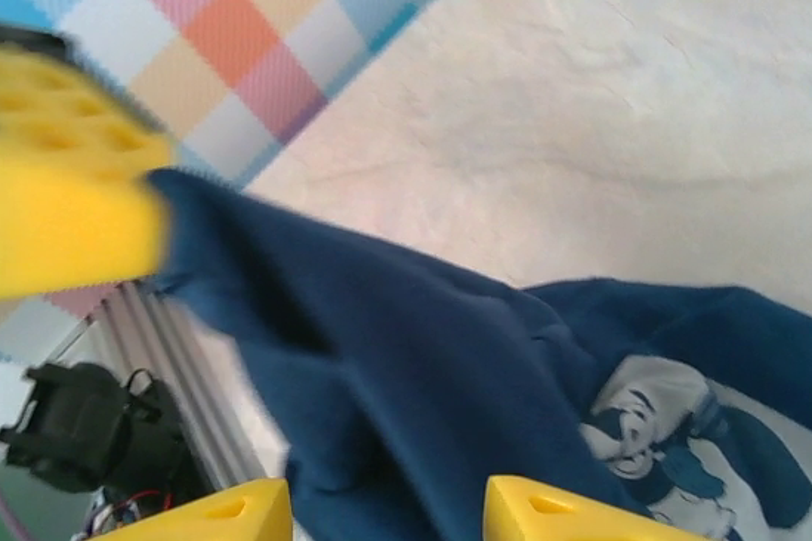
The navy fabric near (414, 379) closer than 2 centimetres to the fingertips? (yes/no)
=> No
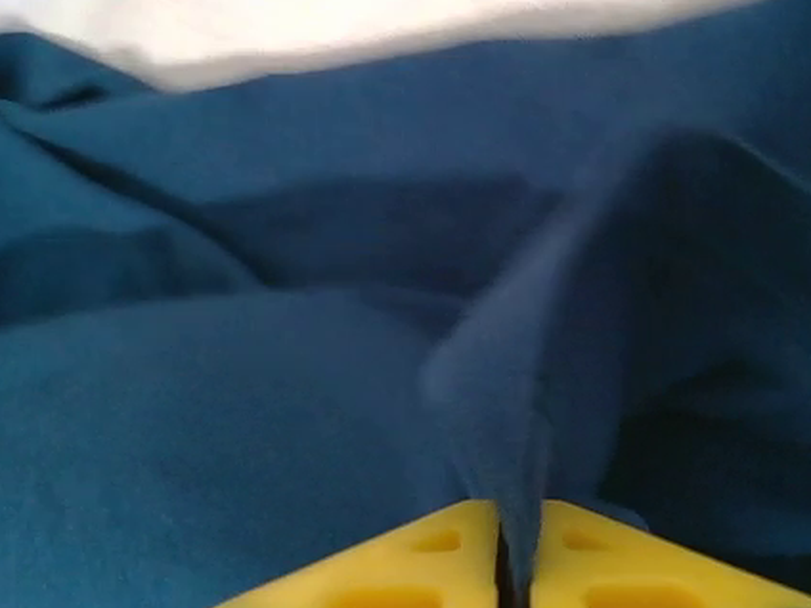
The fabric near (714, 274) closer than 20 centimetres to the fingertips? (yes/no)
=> Yes
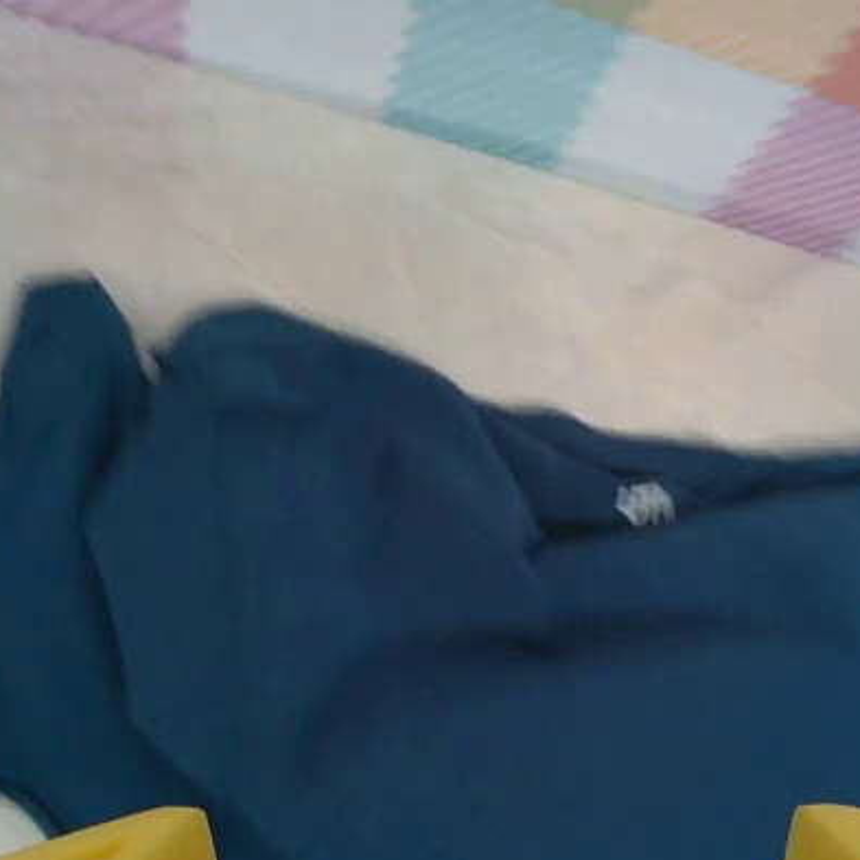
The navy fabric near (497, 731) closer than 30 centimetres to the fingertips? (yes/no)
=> Yes
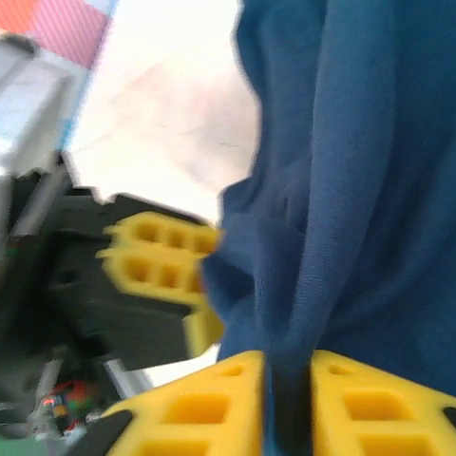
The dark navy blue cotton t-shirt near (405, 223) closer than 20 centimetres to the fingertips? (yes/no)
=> Yes
